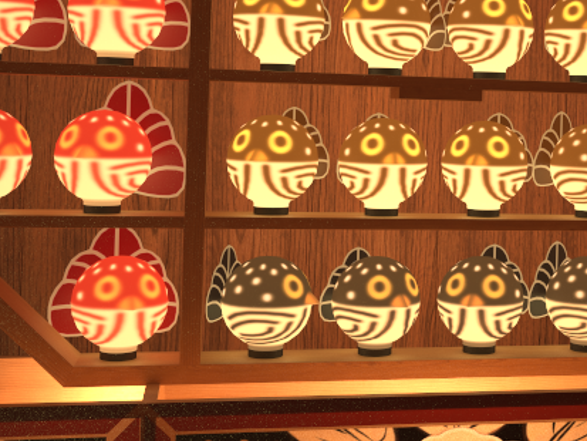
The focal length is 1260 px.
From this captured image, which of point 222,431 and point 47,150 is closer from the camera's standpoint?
point 222,431

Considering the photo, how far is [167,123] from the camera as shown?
2.01 m

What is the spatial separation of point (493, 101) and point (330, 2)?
39 cm

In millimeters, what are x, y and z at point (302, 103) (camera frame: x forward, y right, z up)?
(2551, 16, 235)

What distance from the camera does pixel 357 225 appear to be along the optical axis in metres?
1.95

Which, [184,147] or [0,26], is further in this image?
[184,147]

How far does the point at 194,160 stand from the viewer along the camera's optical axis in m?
1.93

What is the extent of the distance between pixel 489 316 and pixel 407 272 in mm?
147

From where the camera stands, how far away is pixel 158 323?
1980mm

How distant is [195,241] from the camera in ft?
6.35

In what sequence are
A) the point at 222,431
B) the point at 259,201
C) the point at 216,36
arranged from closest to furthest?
the point at 222,431
the point at 259,201
the point at 216,36

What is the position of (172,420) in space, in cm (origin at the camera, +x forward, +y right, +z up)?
(183, -16, -27)

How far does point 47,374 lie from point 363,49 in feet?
2.39

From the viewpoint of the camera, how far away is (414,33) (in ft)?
6.33

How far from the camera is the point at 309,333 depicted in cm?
260

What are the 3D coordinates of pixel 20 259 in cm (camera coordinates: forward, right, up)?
(255, -51, -7)

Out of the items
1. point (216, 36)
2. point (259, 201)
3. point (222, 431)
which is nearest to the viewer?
point (222, 431)

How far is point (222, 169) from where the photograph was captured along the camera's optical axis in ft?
8.38

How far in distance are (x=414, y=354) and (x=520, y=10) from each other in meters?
0.57

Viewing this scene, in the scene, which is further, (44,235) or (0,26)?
(44,235)

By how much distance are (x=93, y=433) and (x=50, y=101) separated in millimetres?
887

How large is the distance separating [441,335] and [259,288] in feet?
2.52

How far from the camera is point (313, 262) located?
8.48ft
